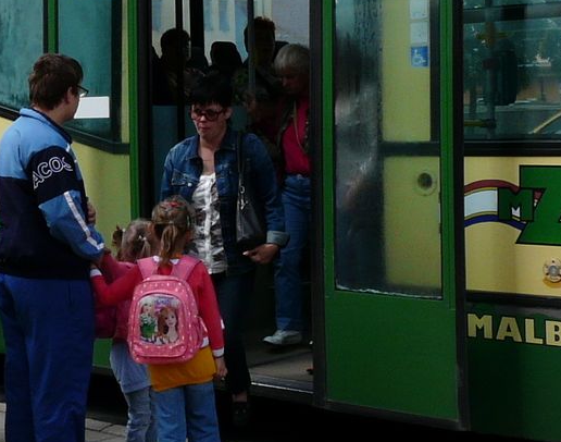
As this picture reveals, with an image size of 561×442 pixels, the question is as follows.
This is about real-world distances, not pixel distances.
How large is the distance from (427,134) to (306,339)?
8.40ft

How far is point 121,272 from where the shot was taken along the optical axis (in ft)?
21.8

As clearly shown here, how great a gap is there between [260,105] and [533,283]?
3.26 m

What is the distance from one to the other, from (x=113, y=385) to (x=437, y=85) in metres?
4.22

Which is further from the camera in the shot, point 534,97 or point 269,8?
point 269,8

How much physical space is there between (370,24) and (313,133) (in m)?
0.61

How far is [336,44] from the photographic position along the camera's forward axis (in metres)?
6.93

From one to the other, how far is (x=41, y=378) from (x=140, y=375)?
1.70 ft

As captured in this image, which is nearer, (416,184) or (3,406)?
(416,184)

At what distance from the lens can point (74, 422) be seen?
21.6 ft

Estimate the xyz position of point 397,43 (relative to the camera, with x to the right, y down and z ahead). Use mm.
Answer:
(526, -801, 6659)

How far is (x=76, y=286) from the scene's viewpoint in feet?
21.4

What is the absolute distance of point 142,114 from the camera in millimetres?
7929

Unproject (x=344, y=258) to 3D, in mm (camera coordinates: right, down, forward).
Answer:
(298, 176, 6928)

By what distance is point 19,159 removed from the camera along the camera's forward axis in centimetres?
638

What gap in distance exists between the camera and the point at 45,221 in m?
6.41

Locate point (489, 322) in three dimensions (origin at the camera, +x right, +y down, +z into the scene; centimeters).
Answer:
(90, 44, 635)

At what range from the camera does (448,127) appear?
6367 mm

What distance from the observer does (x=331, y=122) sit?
6964mm

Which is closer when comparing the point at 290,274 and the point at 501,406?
the point at 501,406

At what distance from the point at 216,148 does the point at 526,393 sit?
2127 mm
